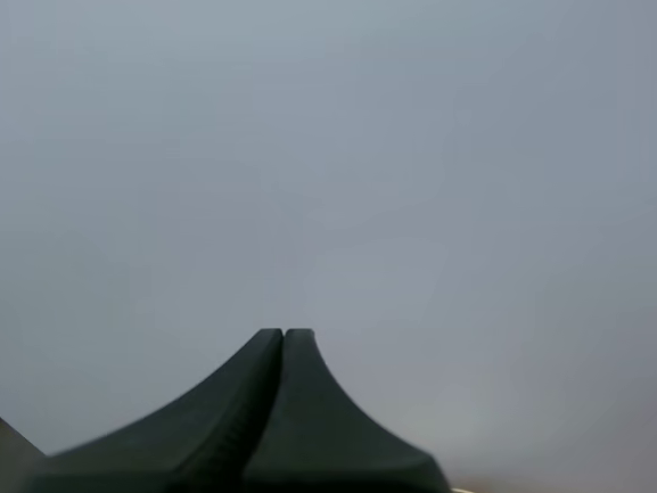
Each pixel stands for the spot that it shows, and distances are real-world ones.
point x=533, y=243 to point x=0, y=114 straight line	326 mm
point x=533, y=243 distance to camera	271 mm
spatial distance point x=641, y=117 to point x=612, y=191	43 mm
